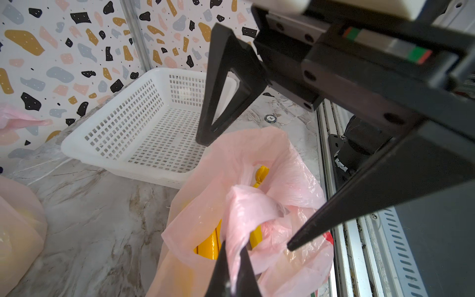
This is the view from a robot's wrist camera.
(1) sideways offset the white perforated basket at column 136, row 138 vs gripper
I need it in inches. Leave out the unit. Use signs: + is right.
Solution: -10.1
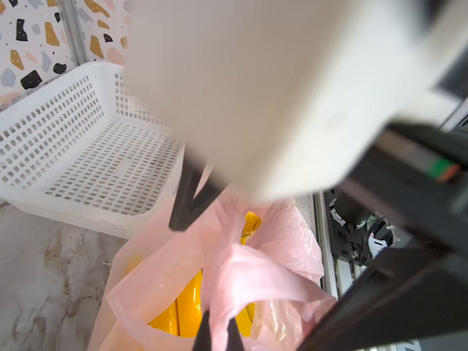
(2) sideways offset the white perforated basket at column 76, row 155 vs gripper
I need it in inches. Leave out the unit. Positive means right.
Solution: -10.7
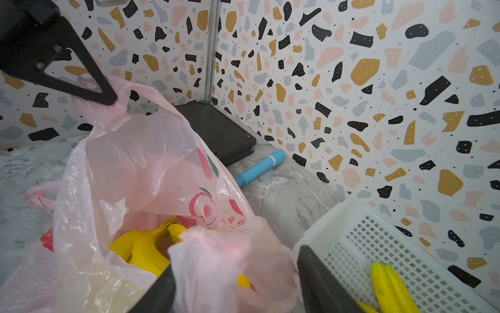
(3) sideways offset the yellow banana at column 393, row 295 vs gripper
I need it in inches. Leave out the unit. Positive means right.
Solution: 10.9
